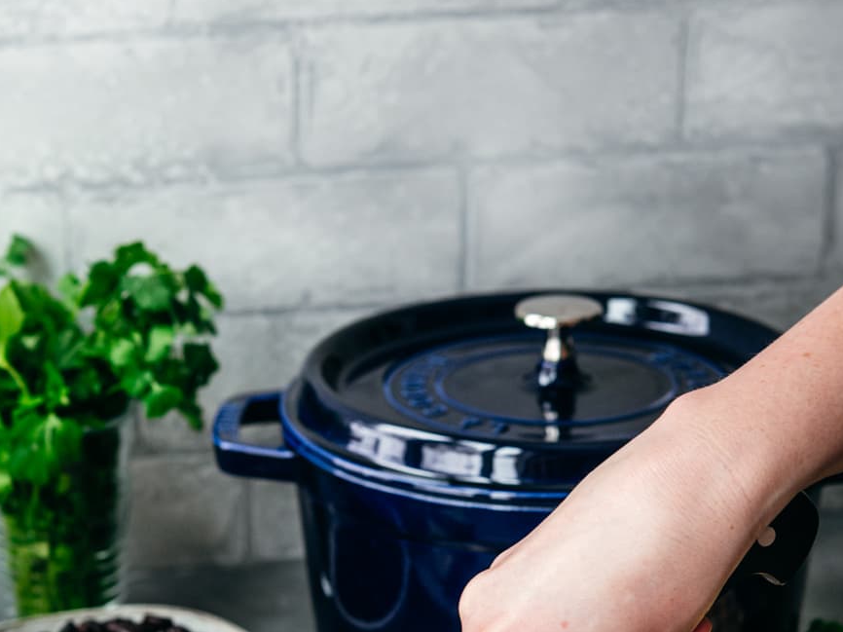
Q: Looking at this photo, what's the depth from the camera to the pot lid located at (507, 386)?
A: about 114 cm
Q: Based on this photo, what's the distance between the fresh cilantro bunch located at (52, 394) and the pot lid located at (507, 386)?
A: about 22 cm
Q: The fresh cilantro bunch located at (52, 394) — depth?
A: about 119 cm
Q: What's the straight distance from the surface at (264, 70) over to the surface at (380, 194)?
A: about 9 cm
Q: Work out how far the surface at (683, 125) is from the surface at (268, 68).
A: about 22 cm
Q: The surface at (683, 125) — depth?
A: about 135 cm
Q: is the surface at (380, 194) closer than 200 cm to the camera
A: yes
